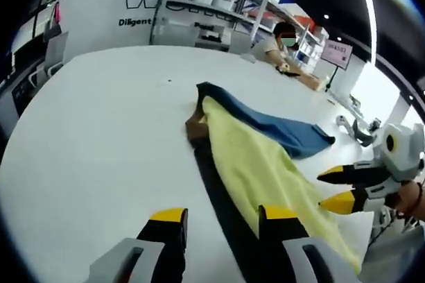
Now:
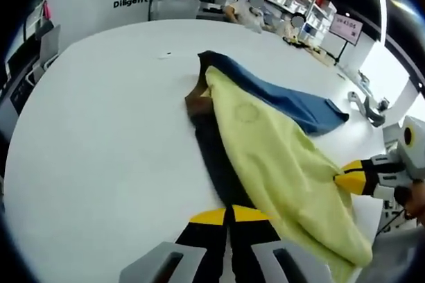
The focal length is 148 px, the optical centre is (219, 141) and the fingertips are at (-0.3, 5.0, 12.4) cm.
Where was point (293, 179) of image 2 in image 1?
[275, 195]
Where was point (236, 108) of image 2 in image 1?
[228, 133]
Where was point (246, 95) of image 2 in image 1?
[237, 122]
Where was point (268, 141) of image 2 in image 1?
[254, 162]
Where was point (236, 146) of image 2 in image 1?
[225, 165]
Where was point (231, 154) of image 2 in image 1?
[222, 172]
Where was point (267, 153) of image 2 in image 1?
[254, 172]
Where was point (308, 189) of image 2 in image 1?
[289, 205]
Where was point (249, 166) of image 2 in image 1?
[236, 182]
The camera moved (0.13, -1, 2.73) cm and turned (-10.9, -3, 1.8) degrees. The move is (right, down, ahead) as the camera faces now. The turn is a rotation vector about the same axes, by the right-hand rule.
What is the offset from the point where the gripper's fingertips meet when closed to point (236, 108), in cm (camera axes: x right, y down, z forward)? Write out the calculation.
Match in image 1: (228, 133)
Lens distortion: small
Without the rotation = (228, 133) rotated by (10.9, 3, -1.8) degrees = (235, 104)
Shift in y = 104 - 108 = -4 px, too small to triangulate
Depth ≈ 18.3 cm
Right of the camera = (x - centre x) * depth / focal length = (236 - 219) * 18.3 / 148 = 2.1 cm
Down from the camera = (y - centre y) * depth / focal length = (108 - 141) * 18.3 / 148 = -4.1 cm
From the fingertips = (right, down, depth) - fingertips = (2.1, -4.1, 18.3) - (-0.3, 5.0, 12.4) = (2.4, -9.1, 5.9) cm
Would the fingertips close on that exact spot? no
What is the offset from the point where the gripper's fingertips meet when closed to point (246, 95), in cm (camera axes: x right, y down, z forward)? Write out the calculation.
Match in image 1: (237, 122)
Lens distortion: small
Without the rotation = (237, 122) rotated by (10.9, 3, -1.8) degrees = (245, 91)
Shift in y = 91 - 95 = -4 px, too small to triangulate
Depth ≈ 20.0 cm
Right of the camera ≈ 3.8 cm
Down from the camera ≈ -6.6 cm
From the fingertips = (right, down, depth) - fingertips = (3.8, -6.6, 20.0) - (-0.3, 5.0, 12.4) = (4.1, -11.6, 7.6) cm
Would the fingertips close on that exact spot? no
